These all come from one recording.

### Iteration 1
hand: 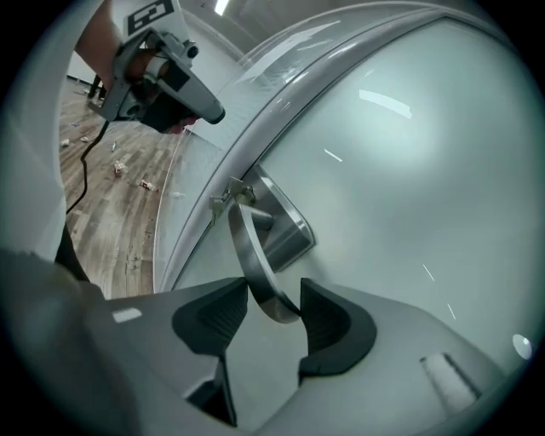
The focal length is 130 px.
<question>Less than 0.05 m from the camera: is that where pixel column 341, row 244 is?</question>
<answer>nope</answer>
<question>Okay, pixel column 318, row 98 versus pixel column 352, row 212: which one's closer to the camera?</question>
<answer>pixel column 352, row 212</answer>

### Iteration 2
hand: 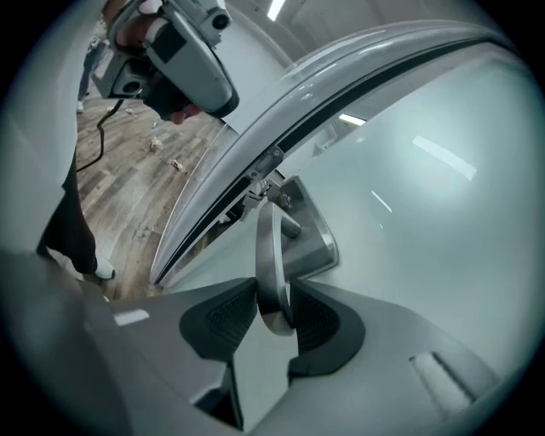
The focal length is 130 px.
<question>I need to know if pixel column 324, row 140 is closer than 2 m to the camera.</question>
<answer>nope</answer>
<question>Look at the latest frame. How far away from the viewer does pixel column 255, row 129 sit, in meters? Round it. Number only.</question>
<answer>0.18</answer>
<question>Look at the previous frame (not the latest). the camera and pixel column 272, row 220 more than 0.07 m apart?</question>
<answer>yep</answer>
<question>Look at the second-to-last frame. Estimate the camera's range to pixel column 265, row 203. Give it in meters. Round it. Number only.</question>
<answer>0.17</answer>
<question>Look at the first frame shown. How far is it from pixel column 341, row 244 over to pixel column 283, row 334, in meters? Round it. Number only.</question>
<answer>0.13</answer>
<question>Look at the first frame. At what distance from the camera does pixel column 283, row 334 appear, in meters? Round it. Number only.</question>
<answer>0.13</answer>
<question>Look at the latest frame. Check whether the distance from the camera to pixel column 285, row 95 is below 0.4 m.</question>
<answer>yep</answer>
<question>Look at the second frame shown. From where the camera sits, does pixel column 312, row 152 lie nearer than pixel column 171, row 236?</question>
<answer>nope</answer>
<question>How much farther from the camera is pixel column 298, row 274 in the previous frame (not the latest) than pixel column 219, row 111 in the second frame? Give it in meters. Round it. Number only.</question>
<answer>0.06</answer>
